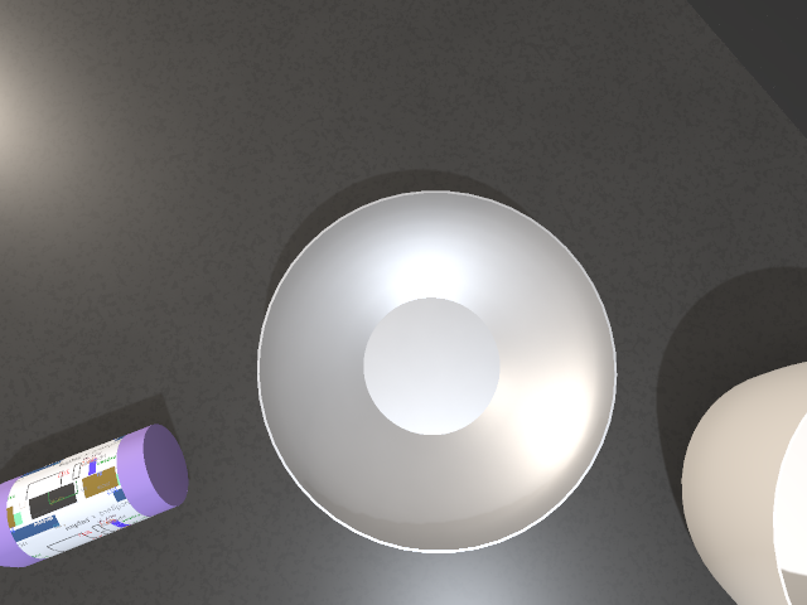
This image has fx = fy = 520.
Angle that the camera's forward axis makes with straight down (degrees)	8 degrees
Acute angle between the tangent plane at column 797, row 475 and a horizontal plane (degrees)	0 degrees
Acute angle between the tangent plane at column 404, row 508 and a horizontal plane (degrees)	42 degrees
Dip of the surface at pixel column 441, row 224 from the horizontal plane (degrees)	44 degrees
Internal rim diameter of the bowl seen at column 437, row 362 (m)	0.195 metres
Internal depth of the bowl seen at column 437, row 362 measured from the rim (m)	0.048 metres
